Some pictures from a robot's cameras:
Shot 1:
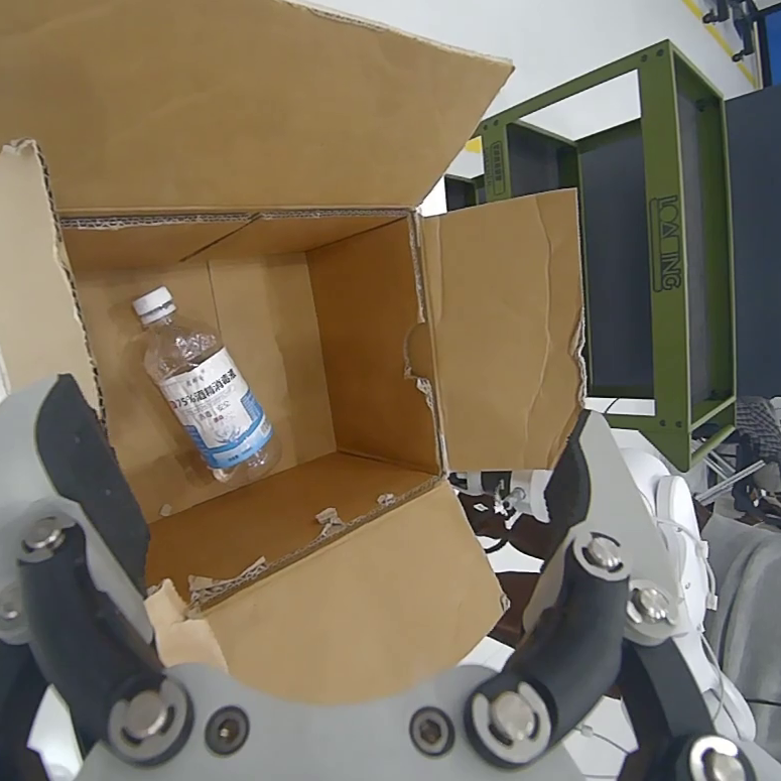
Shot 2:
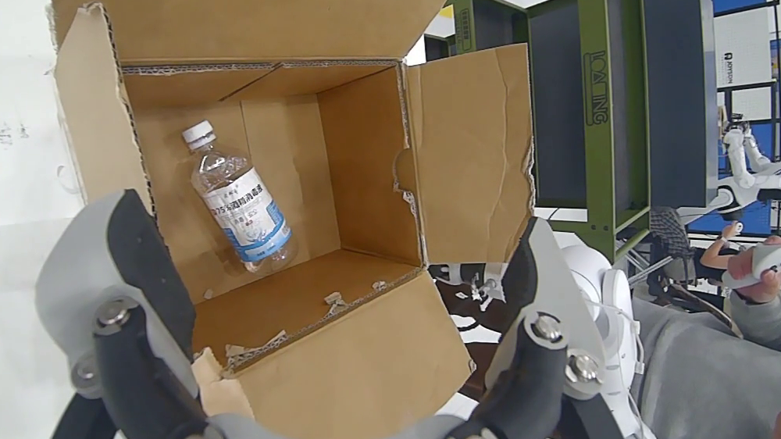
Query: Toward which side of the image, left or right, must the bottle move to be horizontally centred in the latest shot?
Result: right
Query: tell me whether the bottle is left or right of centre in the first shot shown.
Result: left
